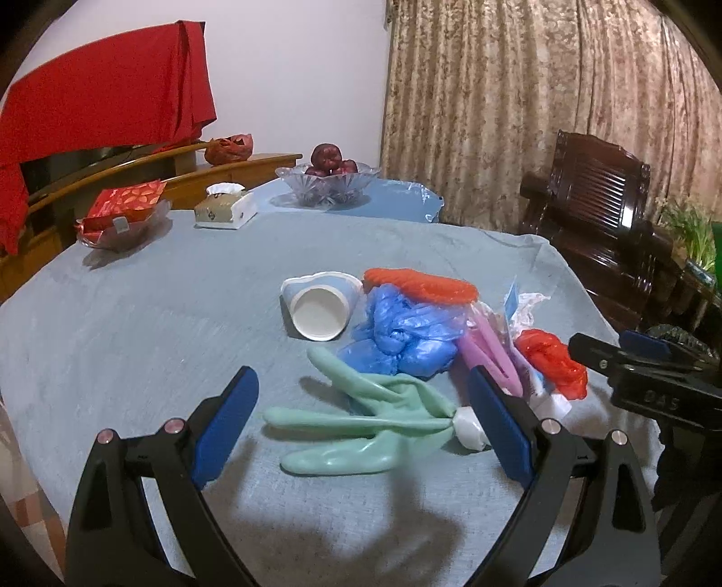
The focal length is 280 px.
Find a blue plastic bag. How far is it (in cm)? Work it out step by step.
Pixel: (409, 337)
Edges: (361, 323), (456, 353)
Span in pixels = √((456 - 361)² + (353 - 323)²) = 100 px
Actual span ≈ 8.0 cm
Distance from the camera = focal length × actual span / span in pixels = 280 × 8.0 / 100 = 22.4 cm
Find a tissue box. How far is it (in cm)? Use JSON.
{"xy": [229, 207], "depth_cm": 47.9}
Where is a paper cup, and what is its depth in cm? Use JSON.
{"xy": [321, 300], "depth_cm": 23.9}
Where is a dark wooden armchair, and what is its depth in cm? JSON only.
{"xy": [587, 208], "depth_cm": 124.4}
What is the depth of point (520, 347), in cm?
19.2
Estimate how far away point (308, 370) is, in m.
0.220
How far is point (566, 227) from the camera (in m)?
1.353
